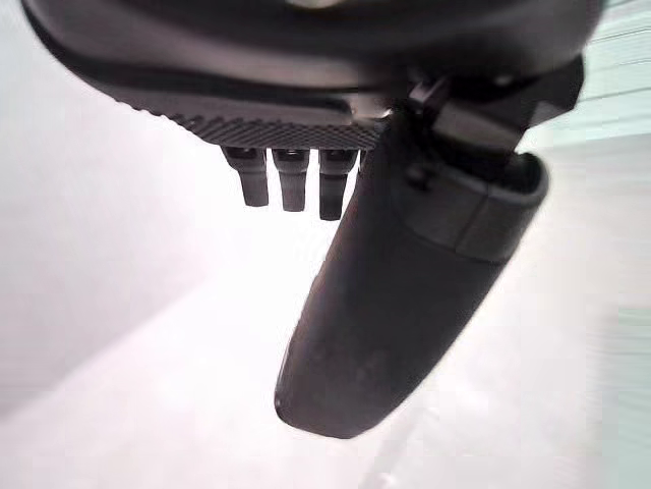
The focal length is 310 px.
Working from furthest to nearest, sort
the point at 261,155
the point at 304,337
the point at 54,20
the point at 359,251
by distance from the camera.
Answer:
the point at 261,155
the point at 304,337
the point at 359,251
the point at 54,20

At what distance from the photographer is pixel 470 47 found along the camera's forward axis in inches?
1.72

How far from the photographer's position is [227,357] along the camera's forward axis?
0.539 m

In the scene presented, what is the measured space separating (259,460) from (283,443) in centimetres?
4.4

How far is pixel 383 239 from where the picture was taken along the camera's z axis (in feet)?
0.209

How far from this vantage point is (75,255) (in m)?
0.425

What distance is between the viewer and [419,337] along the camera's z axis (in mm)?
76

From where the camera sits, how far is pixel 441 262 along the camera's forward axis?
62 mm

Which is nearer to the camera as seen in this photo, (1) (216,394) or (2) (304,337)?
(2) (304,337)

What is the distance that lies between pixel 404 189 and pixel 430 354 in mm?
46

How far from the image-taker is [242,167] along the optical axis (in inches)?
5.02

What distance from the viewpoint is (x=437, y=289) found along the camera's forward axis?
0.067 m

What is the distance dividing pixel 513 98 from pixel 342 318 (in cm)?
5.7

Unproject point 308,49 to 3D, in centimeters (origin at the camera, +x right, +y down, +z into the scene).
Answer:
(-0.2, -3.0, 4.5)

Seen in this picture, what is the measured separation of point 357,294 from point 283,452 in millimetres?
552

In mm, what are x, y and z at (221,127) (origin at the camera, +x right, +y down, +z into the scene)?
(-23, -28, 69)

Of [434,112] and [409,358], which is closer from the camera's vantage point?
[434,112]

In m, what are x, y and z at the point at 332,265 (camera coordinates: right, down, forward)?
(0.002, 0.003, 0.079)

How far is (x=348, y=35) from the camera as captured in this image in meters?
0.043

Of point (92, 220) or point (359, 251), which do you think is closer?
point (359, 251)

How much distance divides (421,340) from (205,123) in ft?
0.232

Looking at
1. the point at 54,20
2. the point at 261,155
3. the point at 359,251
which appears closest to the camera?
the point at 54,20

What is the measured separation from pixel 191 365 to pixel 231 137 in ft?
1.696
